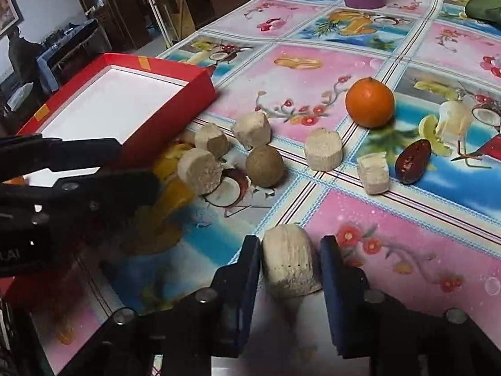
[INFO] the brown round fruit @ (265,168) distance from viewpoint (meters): 0.154
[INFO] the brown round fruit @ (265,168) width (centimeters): 2.2
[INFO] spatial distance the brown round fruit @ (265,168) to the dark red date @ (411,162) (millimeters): 81
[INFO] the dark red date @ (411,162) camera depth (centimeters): 13.8
